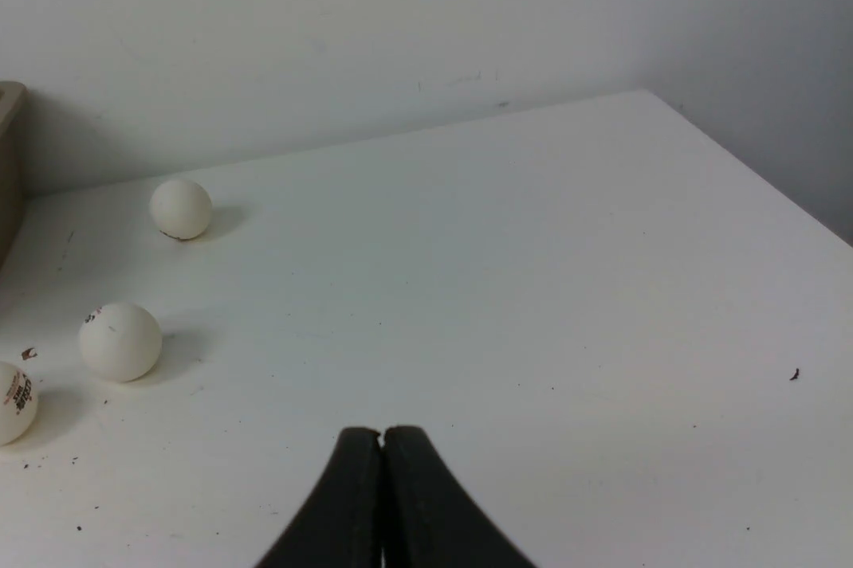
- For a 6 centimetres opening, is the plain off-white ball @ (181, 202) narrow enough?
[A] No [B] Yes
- B
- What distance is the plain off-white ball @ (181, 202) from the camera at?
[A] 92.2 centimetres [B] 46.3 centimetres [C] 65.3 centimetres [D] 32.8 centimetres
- B
